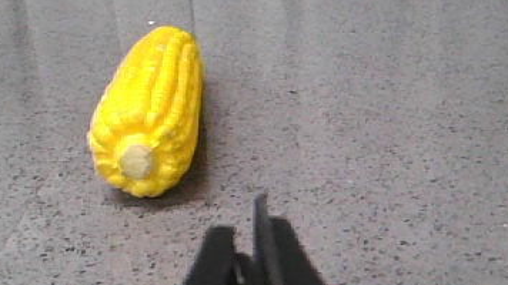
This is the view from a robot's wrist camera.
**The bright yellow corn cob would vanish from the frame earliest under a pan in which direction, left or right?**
Right

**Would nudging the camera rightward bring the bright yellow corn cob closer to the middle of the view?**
No

